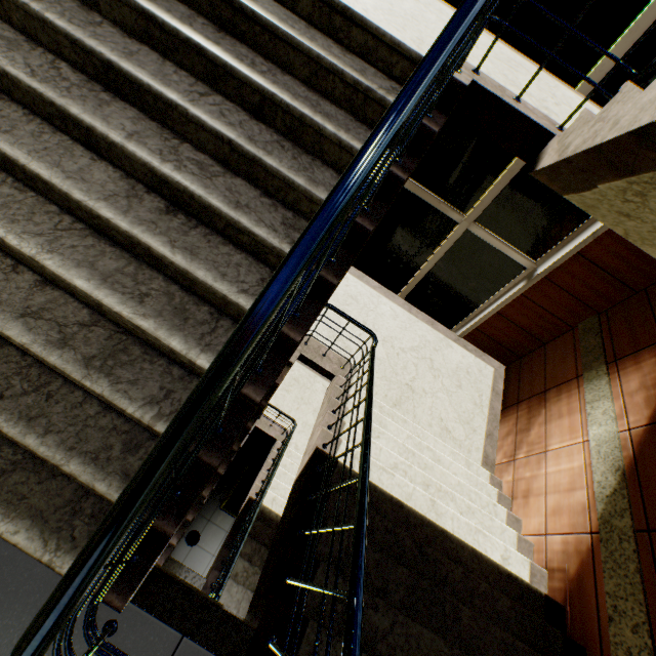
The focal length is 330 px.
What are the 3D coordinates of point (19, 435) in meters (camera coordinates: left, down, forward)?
(1.35, 0.47, 1.43)

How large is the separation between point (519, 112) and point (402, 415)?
11.7 feet

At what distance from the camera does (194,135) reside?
176 cm

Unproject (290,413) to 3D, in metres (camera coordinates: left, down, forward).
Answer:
(0.89, 2.04, 7.81)

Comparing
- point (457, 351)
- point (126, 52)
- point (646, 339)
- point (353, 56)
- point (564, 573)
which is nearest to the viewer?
point (126, 52)

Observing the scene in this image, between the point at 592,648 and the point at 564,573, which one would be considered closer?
the point at 592,648

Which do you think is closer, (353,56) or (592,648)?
(353,56)

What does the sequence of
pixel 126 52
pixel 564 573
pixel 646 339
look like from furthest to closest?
pixel 646 339
pixel 564 573
pixel 126 52

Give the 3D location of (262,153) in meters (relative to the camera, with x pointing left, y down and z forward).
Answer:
(0.34, -0.90, 1.69)

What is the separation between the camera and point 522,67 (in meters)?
2.90

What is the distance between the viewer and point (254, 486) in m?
5.93

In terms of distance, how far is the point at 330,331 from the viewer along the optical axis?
5.05 m

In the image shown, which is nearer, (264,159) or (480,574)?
(264,159)

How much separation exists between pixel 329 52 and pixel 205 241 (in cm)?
126

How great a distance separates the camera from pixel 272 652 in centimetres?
162

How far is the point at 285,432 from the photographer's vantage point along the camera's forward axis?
24.7 feet

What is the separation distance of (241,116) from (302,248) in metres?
1.41

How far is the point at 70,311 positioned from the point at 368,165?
159cm

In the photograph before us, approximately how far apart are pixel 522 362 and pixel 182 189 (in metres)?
5.92

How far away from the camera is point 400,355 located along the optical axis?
5.32 metres

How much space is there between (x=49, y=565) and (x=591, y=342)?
5.77 metres

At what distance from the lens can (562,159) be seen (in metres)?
1.64

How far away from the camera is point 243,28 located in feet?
6.06
